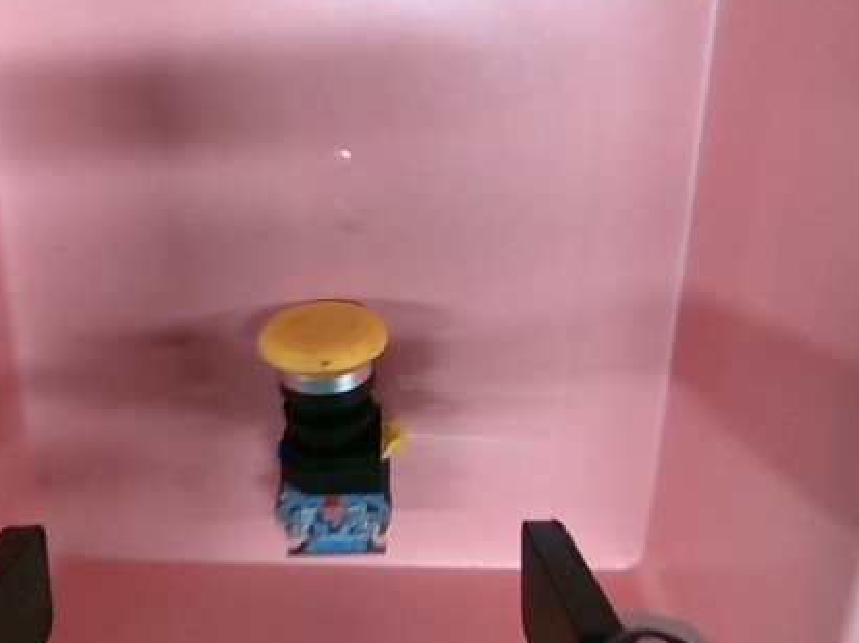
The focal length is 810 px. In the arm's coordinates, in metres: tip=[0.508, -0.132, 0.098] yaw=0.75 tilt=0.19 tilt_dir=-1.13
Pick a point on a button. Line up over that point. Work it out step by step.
Button: at (324, 417)
Going straight down, the gripper lands at: (312, 381)
Gap right in the picture ~ 0.003 m
Gap up in the picture ~ -0.014 m
Picture right, in the arm's axes = (cos(yaw), sin(yaw)) = (cos(0.75), sin(0.75)) = (0.732, 0.682)
Picture up, in the arm's axes = (-sin(yaw), cos(yaw)) = (-0.682, 0.732)
Move = gap right * picture right + gap up * picture up = 0.003 * (0.732, 0.682) + (-0.014) * (-0.682, 0.732) = (0.012, -0.008) m
Target = tip + move = (0.508, -0.132) + (0.012, -0.008) = (0.520, -0.140) m
Distance to move = sqrt(0.012**2 + (-0.008)**2) = 0.014 m
Already lined up (within 0.02 m)? 0.014 < 0.02, so yes
